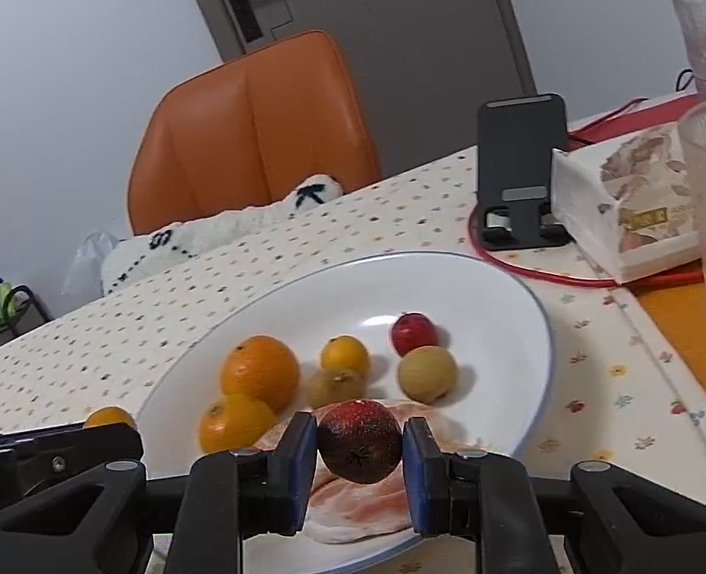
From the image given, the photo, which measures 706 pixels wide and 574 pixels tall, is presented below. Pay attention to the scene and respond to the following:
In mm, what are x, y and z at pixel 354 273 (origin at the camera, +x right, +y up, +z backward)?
(1, 8, -322)

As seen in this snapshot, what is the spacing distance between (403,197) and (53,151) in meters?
1.593

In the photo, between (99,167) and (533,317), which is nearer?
(533,317)

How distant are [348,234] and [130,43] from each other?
144.4 cm

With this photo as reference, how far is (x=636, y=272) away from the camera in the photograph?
0.860ft

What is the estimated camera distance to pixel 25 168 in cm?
165.8

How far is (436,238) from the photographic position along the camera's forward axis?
407 millimetres

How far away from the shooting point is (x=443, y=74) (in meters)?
1.649

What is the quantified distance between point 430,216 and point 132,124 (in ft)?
4.894

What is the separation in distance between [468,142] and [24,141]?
1468mm

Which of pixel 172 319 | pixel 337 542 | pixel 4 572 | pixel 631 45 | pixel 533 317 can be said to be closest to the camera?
pixel 4 572

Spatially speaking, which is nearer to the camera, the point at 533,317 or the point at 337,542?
the point at 337,542

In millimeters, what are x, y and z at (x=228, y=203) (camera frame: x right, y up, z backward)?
(-201, 135, -894)

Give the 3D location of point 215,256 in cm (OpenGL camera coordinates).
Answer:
(-13.7, 3.1, -55.2)

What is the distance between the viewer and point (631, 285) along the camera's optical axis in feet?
0.891

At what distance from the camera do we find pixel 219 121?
858mm

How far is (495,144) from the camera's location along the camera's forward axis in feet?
1.230

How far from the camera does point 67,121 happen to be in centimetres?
160.8

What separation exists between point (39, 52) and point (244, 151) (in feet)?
3.833

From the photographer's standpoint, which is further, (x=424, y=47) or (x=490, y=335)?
(x=424, y=47)

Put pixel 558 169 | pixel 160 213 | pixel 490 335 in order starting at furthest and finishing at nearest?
pixel 160 213, pixel 558 169, pixel 490 335

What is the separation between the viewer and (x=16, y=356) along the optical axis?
0.545m

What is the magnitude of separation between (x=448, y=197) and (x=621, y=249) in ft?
0.708
